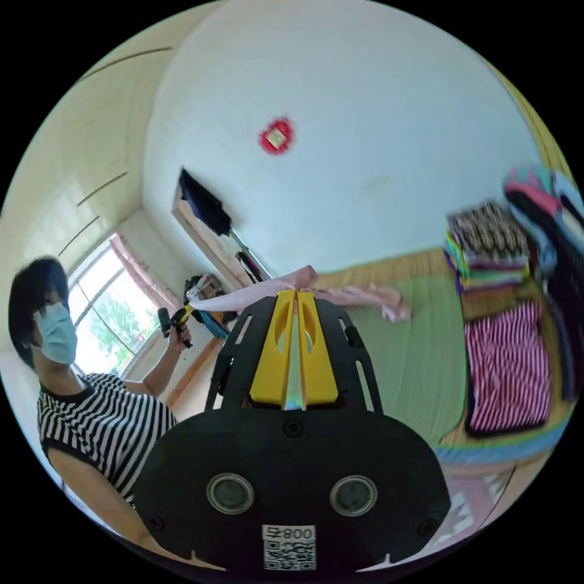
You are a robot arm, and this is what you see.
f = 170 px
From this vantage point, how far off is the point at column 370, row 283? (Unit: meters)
~1.07 m

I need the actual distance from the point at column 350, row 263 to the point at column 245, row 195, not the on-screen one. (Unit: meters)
~1.13 m

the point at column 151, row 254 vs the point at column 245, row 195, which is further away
the point at column 151, row 254

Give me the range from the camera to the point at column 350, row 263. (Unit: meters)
~1.39 m

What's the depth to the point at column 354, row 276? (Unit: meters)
~1.27 m

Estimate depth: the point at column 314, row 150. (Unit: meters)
~0.87 m

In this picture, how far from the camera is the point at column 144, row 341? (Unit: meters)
~2.70 m

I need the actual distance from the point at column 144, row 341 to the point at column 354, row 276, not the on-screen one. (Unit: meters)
~4.07 m

